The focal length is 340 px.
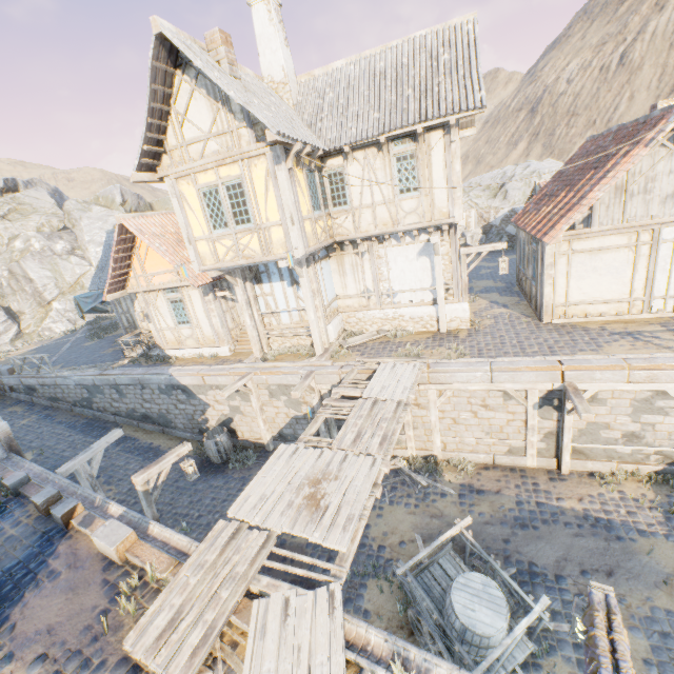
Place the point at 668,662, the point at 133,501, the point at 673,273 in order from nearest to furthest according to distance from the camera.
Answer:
the point at 668,662 → the point at 673,273 → the point at 133,501

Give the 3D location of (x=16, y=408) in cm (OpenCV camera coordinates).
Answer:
(-1661, 368, 1745)

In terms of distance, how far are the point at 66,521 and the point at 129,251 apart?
10.7 meters

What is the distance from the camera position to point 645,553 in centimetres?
757

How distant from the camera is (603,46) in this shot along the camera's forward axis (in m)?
54.7

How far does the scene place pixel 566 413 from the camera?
9219mm

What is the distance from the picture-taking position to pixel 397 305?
13617 mm

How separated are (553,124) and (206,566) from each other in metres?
72.3

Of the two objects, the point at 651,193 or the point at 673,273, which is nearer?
the point at 651,193

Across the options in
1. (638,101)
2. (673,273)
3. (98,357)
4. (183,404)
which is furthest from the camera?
(638,101)

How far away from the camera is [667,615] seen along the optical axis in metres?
6.49

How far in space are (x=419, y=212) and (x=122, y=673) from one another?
1255cm

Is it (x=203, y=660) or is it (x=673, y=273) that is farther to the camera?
(x=673, y=273)

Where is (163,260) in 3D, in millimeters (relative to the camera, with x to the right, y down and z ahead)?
(-7189, -3168, 13984)

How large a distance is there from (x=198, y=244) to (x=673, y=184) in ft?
46.8

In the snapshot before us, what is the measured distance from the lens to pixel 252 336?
13.2 meters

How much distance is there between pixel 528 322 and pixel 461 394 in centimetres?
449

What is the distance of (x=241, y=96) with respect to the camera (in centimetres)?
864

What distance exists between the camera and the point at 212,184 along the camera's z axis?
33.2 feet

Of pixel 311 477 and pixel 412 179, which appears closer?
pixel 311 477

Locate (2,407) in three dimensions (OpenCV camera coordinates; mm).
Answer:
(-17410, 3646, 17547)

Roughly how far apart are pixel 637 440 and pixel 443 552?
21.3 ft

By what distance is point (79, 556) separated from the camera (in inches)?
246
